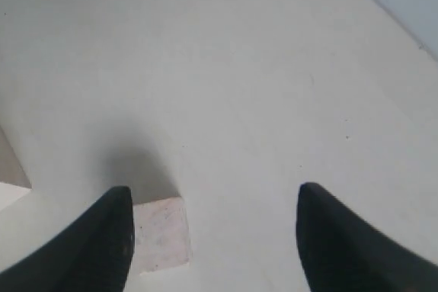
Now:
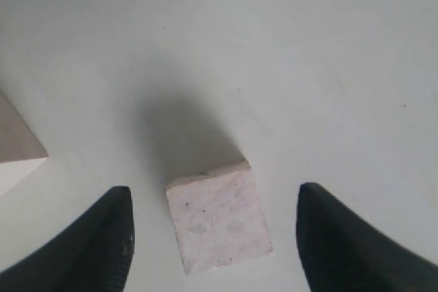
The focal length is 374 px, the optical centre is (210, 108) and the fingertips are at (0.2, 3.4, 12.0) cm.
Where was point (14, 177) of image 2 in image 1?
[6, 199]
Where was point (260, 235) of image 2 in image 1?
[180, 248]
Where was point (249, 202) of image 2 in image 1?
[174, 222]
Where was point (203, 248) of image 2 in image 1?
[137, 256]
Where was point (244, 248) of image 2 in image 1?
[168, 258]
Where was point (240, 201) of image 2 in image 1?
[168, 222]
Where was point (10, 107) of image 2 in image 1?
[9, 148]
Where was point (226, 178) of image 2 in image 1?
[160, 203]
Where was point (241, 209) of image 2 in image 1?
[168, 227]
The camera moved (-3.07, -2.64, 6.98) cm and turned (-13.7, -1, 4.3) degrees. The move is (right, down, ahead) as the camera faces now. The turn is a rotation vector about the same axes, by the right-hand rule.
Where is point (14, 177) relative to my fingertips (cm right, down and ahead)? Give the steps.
Match in image 1: (6, 199)
Lens distortion: small
With the camera's turn undone = (6, 199) rotated by (13.7, 1, -4.3) degrees = (25, 122)
Shift in y = 122 - 177 = -55 px
Pixels from centre = 122 - 108 = 14 px
Depth = (focal length * move down - pixels from centre * move ahead) / shift = (374 * (-2.64) - 14 * 6.98) / (-55) = (-987.36 - 97.72) / (-55) = -1085.08 / (-55) = 19.7 cm
Right of the camera = (x - centre x) * depth / focal length = (14 - 210) * 19.7 / 374 = -10.3 cm
Down from the camera = (y - centre y) * depth / focal length = (177 - 108) * 19.7 / 374 = 3.6 cm
From the fingertips = (right, down, depth) - fingertips = (-10.3, 3.6, 19.7) - (0.2, 3.4, 12.0) = (-10.5, 0.2, 7.7) cm
If I closed now, would that point be between the fingertips? no
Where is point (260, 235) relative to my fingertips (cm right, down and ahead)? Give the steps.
Match in image 1: (180, 248)
Lens distortion: small
With the camera's turn undone = (180, 248) rotated by (13.7, 1, -4.3) degrees = (195, 154)
Shift in y = 154 - 235 = -81 px
Pixels from centre = 154 - 108 = 46 px
Depth = (focal length * move down - pixels from centre * move ahead) / shift = (374 * (-2.64) - 46 * 6.98) / (-81) = (-987.36 - 321.08) / (-81) = -1308.44 / (-81) = 16.2 cm
Right of the camera = (x - centre x) * depth / focal length = (260 - 210) * 16.2 / 374 = 2.2 cm
Down from the camera = (y - centre y) * depth / focal length = (235 - 108) * 16.2 / 374 = 5.5 cm
From the fingertips = (right, down, depth) - fingertips = (2.2, 5.5, 16.2) - (0.2, 3.4, 12.0) = (2.0, 2.1, 4.2) cm
If I closed now, would that point be between the fingertips? no
